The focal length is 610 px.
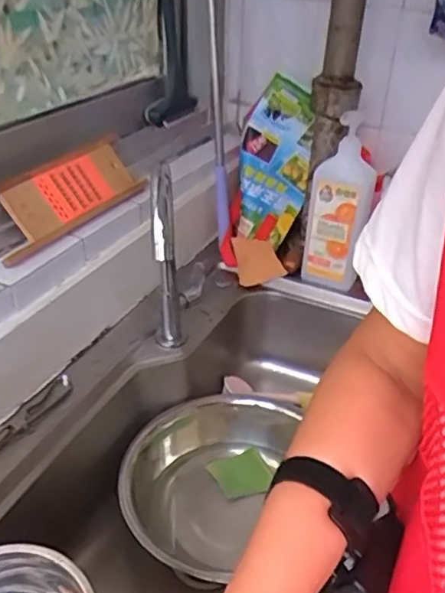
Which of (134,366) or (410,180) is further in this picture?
(134,366)

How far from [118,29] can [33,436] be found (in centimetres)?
70.6

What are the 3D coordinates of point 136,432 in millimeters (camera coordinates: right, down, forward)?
(-135, 216, 942)

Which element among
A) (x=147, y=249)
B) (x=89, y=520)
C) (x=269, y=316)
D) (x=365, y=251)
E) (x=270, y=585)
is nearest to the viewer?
(x=270, y=585)

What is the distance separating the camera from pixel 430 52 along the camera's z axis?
3.886 ft

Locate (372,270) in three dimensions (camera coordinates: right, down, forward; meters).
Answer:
(0.095, -0.016, 0.384)

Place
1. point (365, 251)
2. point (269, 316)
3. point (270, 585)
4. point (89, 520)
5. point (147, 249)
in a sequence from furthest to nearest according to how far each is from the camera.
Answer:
1. point (269, 316)
2. point (147, 249)
3. point (89, 520)
4. point (365, 251)
5. point (270, 585)

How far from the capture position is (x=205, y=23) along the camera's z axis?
48.18 inches

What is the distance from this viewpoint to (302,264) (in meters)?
1.123

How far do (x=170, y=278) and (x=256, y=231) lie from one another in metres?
0.340

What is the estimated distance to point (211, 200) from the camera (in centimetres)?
121.1

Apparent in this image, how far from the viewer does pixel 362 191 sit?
39.81 inches

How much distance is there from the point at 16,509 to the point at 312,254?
637 millimetres

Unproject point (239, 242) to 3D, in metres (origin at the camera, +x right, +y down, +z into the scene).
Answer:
(0.033, -0.100, 1.184)

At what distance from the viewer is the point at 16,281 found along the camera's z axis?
2.567ft

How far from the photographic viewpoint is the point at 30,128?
3.092ft

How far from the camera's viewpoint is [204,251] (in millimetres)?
1237

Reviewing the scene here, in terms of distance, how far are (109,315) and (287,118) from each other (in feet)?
1.695

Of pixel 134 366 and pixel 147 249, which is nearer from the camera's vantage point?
pixel 134 366

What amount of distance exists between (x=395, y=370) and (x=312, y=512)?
0.116m

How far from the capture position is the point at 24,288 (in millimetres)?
792

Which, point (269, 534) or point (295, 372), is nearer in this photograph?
point (269, 534)

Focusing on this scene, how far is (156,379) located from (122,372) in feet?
0.240
